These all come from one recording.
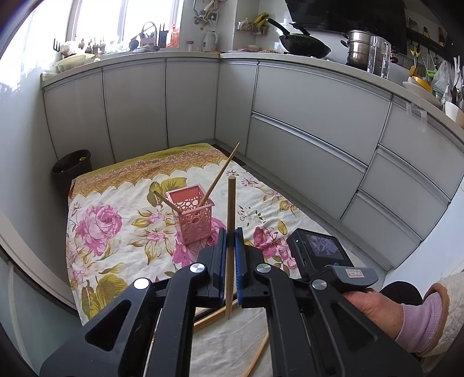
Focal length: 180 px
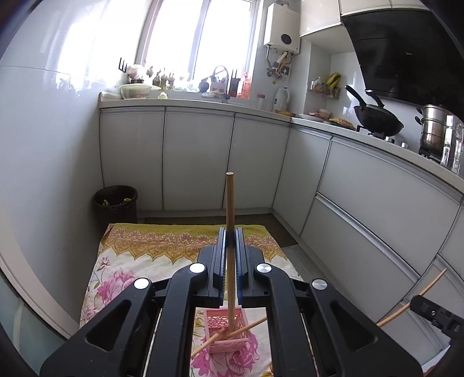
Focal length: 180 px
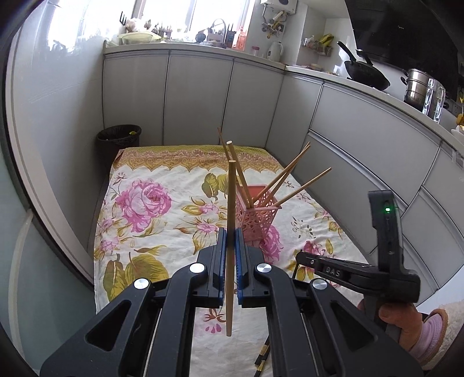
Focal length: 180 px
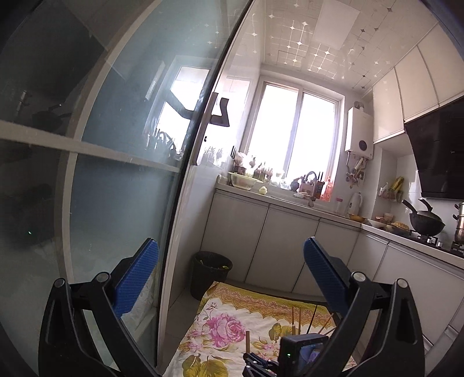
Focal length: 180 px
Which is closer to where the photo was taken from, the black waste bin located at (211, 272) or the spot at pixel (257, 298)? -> The spot at pixel (257, 298).
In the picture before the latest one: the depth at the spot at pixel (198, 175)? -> 53.6 cm.
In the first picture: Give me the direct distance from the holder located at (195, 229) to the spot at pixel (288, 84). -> 80.4 cm.
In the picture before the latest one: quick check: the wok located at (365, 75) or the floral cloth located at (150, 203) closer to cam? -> The floral cloth.
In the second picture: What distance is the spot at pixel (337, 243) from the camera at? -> 76.3 cm.
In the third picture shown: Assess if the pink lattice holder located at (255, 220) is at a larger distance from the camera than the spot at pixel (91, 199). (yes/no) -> No.
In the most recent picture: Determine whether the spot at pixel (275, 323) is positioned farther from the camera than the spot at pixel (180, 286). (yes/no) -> No.
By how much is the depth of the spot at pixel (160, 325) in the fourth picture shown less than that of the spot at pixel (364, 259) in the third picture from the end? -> 21.0 cm.
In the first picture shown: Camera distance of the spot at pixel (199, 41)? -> 124.3 cm.
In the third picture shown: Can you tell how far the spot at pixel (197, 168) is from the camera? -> 56.1 cm.
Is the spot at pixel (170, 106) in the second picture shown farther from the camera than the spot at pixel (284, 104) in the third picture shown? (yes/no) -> No.
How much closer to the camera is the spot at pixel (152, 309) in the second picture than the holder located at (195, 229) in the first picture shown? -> 30.2 cm.
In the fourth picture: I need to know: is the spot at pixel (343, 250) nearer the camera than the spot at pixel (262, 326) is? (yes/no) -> No.
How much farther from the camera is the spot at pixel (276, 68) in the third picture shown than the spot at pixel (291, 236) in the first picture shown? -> 79.2 cm.
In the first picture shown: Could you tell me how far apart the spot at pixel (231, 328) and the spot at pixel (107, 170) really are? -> 63.5 cm.
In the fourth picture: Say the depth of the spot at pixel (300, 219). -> 122.1 cm.
